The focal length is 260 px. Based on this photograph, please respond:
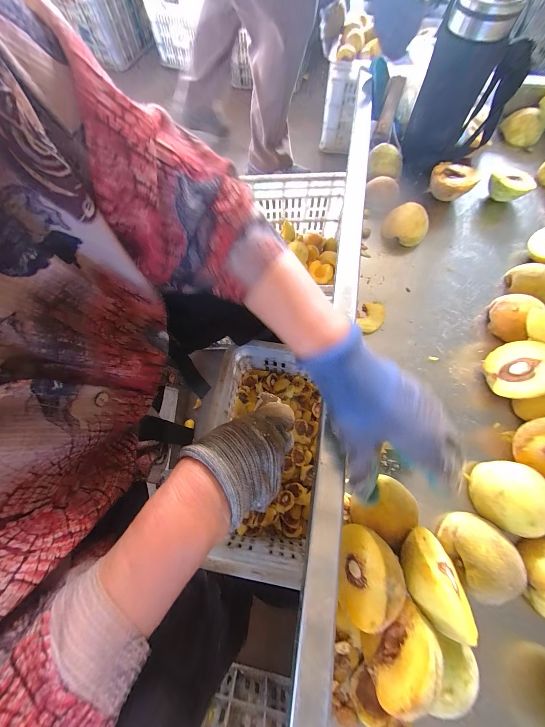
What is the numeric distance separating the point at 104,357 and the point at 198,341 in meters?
0.23

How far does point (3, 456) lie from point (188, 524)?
0.403ft

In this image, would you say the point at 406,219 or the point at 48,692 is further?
the point at 406,219

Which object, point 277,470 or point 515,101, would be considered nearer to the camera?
point 277,470

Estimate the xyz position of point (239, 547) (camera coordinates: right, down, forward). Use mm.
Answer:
(-53, 296, 413)

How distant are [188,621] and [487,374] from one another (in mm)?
443

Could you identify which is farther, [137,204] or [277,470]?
[277,470]

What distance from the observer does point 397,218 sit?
1.245ft

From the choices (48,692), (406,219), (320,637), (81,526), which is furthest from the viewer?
(406,219)

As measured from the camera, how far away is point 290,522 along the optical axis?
1.649ft

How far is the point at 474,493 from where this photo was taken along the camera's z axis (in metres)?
0.26

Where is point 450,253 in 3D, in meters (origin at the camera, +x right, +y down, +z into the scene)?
(0.269, -0.165, 0.386)

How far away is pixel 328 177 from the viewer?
2.108 ft

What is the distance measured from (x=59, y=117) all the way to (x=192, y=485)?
0.23 m

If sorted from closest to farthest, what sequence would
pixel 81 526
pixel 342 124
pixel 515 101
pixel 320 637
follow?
pixel 81 526 < pixel 320 637 < pixel 515 101 < pixel 342 124

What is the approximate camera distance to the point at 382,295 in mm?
360

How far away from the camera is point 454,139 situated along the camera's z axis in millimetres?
412

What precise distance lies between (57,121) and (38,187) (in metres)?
0.04

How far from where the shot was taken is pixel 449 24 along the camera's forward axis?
1.094ft

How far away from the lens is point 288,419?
9.91 inches

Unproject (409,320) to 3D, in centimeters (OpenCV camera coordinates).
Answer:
(18.4, -5.8, 34.6)

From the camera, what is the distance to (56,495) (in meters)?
0.21

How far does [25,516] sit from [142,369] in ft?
0.44
